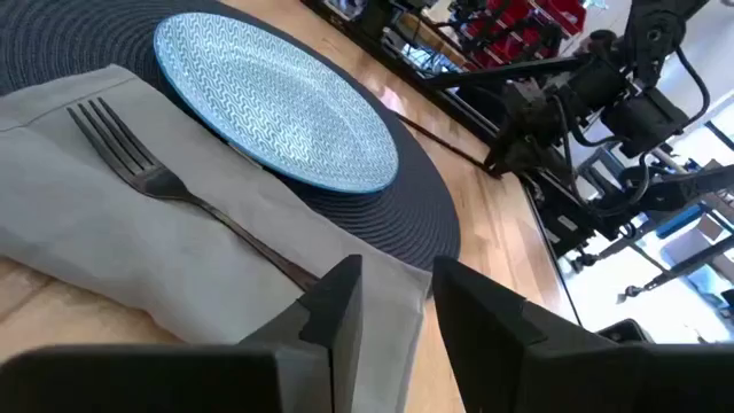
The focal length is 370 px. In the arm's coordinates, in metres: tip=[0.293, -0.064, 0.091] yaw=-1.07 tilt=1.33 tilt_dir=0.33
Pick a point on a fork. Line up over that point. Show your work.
Fork: pixel (137, 172)
Spot straight below the gripper: (262, 402)
Offset right in the image ≈ -0.095 m
Offset up in the image ≈ 0.084 m
Image right, in the arm's axes = (cos(yaw), sin(yaw)) = (cos(-1.07), sin(-1.07)) = (0.480, -0.877)
Image up, in the arm's axes = (-sin(yaw), cos(yaw)) = (0.877, 0.480)
Move = offset right * image right + offset up * image up = -0.095 * (0.480, -0.877) + 0.084 * (0.877, 0.480) = (0.028, 0.124) m
Goal = tip + move = (0.293, -0.064) + (0.028, 0.124) = (0.321, 0.060) m
Distance to move = sqrt(0.028^2 + 0.124^2) = 0.127 m
Lined up before the move (within 0.02 m)? 0.127 >= 0.02, so no
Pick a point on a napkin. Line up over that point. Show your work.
Napkin: pixel (93, 218)
Spot straight below the gripper: (262, 402)
Offset right in the image ≈ -0.096 m
Offset up in the image ≈ 0.048 m
Image right, in the arm's axes = (cos(yaw), sin(yaw)) = (cos(-1.07), sin(-1.07)) = (0.480, -0.877)
Image up, in the arm's axes = (-sin(yaw), cos(yaw)) = (0.877, 0.480)
Move = offset right * image right + offset up * image up = -0.096 * (0.480, -0.877) + 0.048 * (0.877, 0.480) = (-0.004, 0.107) m
Goal = tip + move = (0.293, -0.064) + (-0.004, 0.107) = (0.289, 0.043) m
Distance to move = sqrt((-0.004)^2 + 0.107^2) = 0.107 m
Lined up before the move (within 0.02 m)? 0.107 >= 0.02, so no
